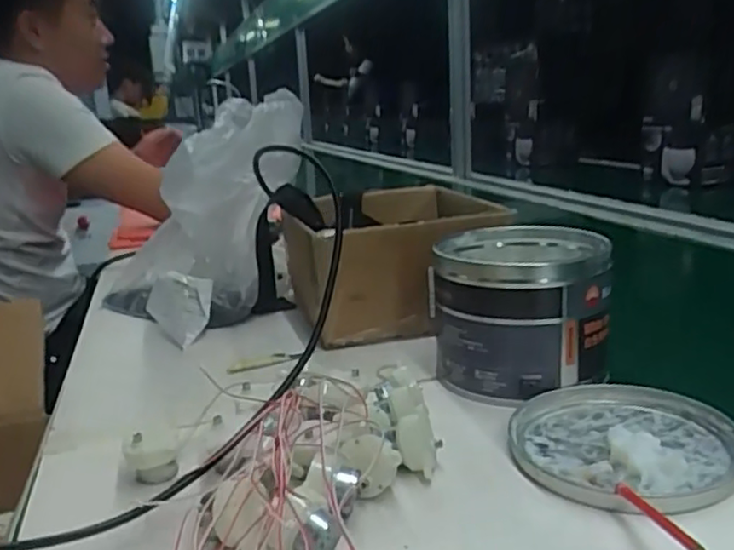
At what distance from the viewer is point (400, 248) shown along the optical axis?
0.581m

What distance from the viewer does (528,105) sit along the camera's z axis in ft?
6.749

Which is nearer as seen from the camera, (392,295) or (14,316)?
(392,295)

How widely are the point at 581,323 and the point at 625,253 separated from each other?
117.4 cm

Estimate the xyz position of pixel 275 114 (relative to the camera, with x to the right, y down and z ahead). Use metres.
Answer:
(-0.086, -0.152, 0.637)

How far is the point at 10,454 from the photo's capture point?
69.9 centimetres

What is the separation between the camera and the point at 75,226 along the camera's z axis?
1.579 m

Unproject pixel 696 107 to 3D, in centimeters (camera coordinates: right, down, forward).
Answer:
(68.9, -35.0, 139.2)

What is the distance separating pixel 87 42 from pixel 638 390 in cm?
110.7

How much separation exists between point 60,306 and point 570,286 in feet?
3.270

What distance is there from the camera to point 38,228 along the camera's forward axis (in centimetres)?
112.9

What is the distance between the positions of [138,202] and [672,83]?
1.184 metres

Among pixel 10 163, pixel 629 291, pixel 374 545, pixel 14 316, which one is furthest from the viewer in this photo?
pixel 629 291

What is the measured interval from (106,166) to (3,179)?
0.500ft

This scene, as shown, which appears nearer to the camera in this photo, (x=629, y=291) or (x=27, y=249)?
(x=27, y=249)

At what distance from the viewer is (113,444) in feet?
1.468

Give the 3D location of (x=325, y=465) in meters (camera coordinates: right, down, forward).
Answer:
(-0.022, 0.099, 0.349)

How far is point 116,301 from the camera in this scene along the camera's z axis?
29.50 inches

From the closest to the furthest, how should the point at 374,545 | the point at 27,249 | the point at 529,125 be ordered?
1. the point at 374,545
2. the point at 27,249
3. the point at 529,125

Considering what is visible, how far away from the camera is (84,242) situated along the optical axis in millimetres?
1567

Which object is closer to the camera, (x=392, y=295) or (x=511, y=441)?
(x=511, y=441)

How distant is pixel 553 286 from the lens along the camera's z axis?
43.8 centimetres

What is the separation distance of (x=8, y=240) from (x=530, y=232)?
890mm
